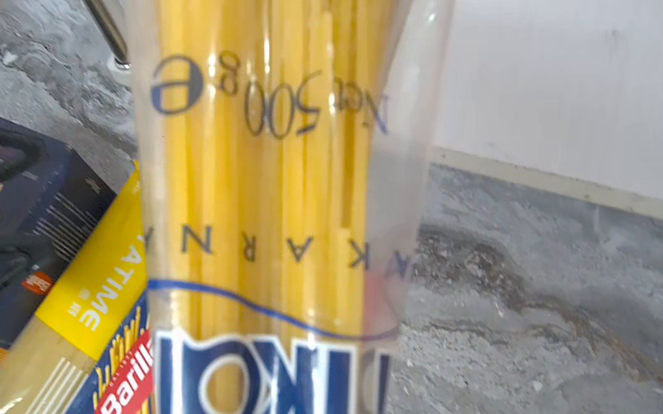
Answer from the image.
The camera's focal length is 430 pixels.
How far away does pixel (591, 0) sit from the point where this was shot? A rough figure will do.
35 centimetres

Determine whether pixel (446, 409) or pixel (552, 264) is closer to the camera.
Pixel (446, 409)

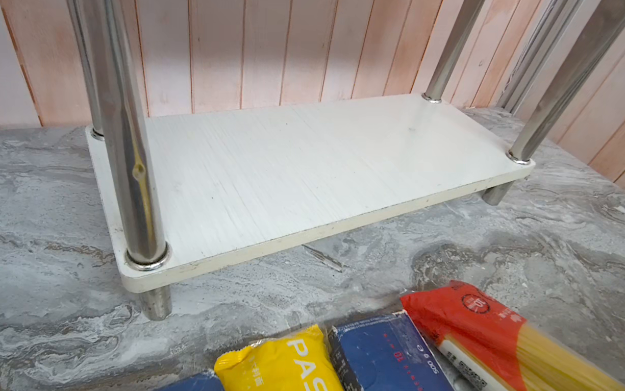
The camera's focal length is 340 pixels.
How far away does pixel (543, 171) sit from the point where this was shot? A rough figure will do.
61 centimetres

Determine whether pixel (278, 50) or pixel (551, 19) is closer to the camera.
Pixel (278, 50)

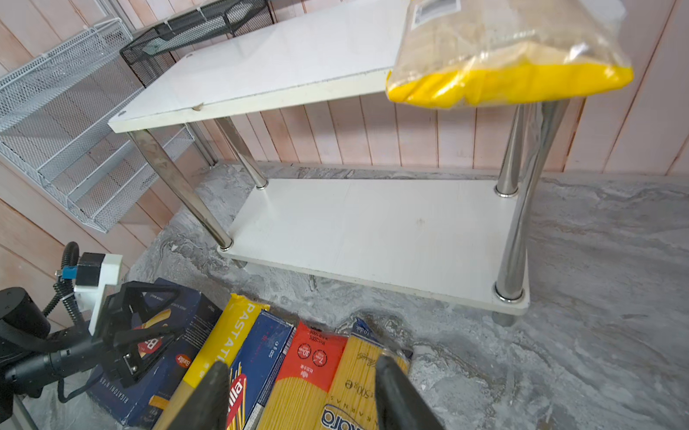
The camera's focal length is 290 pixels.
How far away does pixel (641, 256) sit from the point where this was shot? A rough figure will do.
45 centimetres

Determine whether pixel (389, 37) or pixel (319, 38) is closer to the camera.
Pixel (389, 37)

